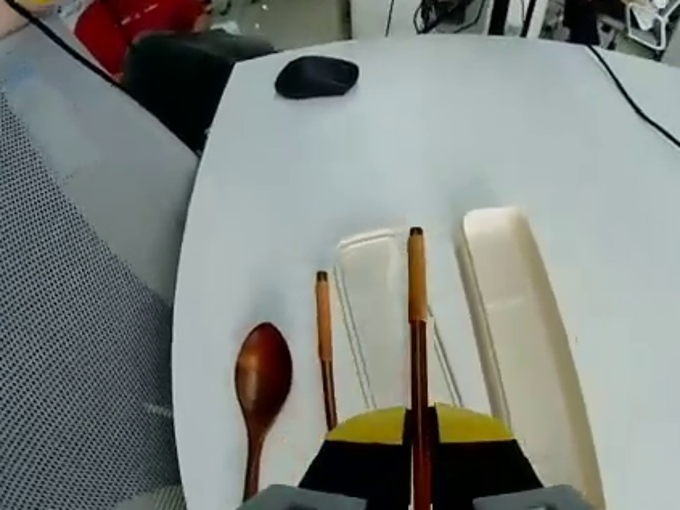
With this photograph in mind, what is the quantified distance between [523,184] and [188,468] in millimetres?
349

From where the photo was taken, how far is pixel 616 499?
0.123 meters

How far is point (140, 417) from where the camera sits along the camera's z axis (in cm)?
20.2

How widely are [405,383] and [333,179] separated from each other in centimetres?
17.8

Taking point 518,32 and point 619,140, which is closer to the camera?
point 619,140

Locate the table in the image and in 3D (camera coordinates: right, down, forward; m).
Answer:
(637,282), at (0.238, 0.023, 0.198)

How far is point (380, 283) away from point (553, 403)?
5.60 inches

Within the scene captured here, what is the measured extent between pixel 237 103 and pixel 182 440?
36.5cm

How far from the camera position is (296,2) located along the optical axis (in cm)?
267.6

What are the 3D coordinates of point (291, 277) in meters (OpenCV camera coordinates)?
(-0.036, 0.016, 0.248)

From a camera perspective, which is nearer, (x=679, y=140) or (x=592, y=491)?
(x=592, y=491)

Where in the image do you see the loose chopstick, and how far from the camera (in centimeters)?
(323, 346), 21.4 centimeters

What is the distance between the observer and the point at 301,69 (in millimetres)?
351

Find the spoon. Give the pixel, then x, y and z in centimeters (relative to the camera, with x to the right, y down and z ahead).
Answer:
(261, 378), at (-5.2, 7.6, 20.0)

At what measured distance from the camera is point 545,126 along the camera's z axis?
0.298 meters

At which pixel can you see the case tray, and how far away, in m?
(524, 338), 0.194 m

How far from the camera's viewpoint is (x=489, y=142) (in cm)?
29.2

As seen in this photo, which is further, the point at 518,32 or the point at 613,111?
the point at 518,32

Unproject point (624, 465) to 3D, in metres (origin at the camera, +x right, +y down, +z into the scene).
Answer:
(0.181, 0.147, 0.134)

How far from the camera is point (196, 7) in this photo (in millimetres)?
1008

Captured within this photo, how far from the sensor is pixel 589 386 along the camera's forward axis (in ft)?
0.557
